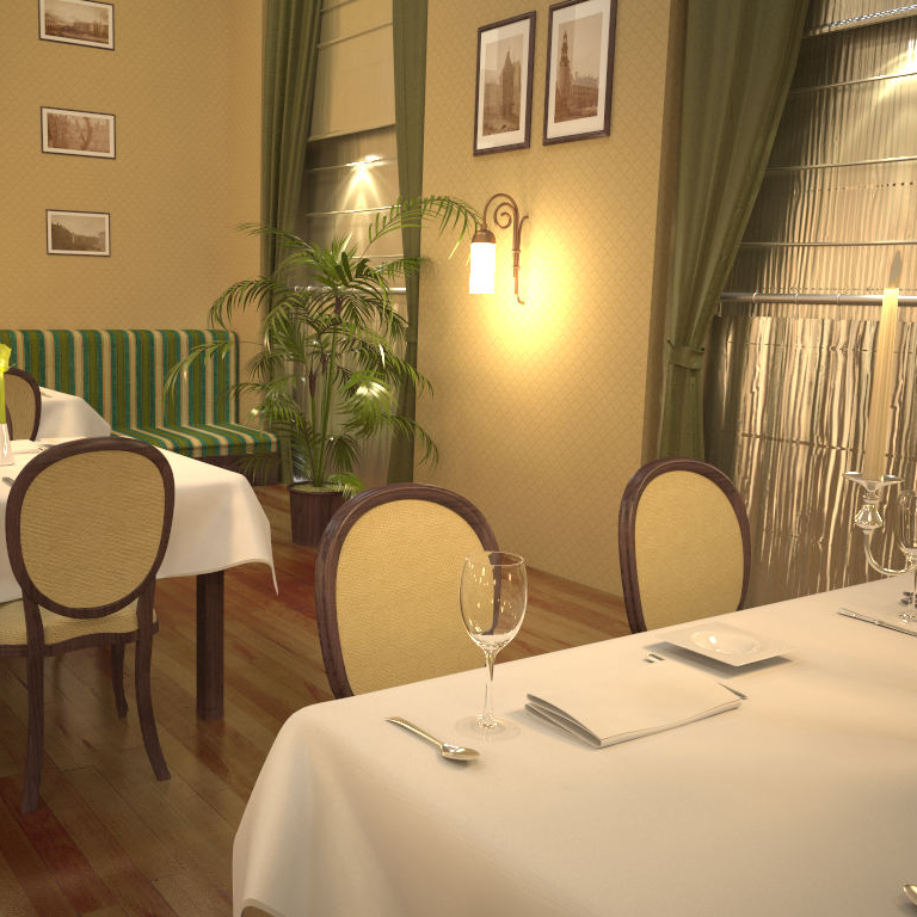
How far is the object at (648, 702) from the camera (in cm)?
145.2
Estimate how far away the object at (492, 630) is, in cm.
136.4
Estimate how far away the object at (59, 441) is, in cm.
373.8
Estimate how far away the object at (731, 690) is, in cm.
158.1
